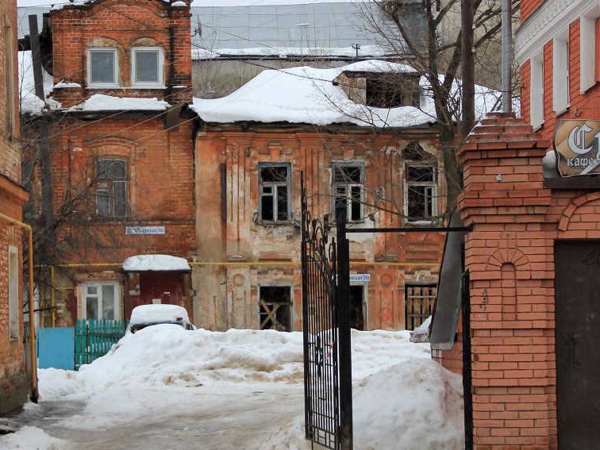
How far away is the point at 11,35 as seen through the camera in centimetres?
1609

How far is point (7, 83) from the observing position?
15531 mm

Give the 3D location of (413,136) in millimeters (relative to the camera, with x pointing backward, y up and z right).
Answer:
(-28539, 2664, 3403)

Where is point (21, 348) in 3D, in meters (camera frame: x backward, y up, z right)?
(-15.84, -2.14, -4.80)

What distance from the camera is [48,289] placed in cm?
2716

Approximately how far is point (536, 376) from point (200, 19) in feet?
95.8

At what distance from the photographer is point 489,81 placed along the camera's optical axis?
98.5ft

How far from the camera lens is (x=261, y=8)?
120 feet

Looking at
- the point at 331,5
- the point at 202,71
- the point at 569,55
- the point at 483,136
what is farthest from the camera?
the point at 331,5

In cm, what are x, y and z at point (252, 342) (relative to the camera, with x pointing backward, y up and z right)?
(-2212, -279, -112)

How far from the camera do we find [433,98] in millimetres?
21940

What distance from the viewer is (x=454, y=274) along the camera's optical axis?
38.5ft

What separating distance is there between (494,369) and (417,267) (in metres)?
19.6

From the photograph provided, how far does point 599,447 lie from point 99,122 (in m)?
22.0

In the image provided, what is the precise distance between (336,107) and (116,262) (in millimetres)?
8066

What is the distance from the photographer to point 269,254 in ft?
91.6

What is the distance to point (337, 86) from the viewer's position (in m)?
29.2

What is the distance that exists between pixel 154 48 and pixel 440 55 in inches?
417

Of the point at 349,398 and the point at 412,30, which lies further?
the point at 412,30

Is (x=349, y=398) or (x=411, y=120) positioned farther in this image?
(x=411, y=120)

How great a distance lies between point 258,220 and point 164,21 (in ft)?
22.5

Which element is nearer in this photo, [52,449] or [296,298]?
[52,449]

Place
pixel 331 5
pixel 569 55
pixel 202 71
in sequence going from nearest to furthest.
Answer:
pixel 569 55
pixel 202 71
pixel 331 5
